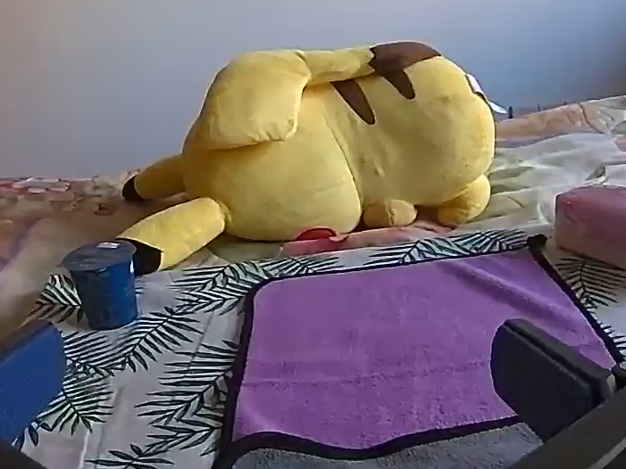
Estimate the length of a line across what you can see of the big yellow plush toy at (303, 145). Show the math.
Physical span ≈ 20.8 cm
Edge pixels: (290, 50), (315, 227)
Span in the image = √((315 - 290)² + (227 - 50)²) = 179 px
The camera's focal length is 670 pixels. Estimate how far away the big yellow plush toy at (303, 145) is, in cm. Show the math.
Distance from the camera = focal length · physical span / span in the image = 670 · 20.8 / 179 = 77.9 cm
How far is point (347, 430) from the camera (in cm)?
39.9
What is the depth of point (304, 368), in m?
0.473
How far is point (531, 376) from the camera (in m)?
0.111
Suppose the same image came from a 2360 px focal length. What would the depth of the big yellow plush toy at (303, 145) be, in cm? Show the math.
Distance from the camera = focal length · physical span / span in the image = 2360 · 20.8 / 179 = 274.2 cm
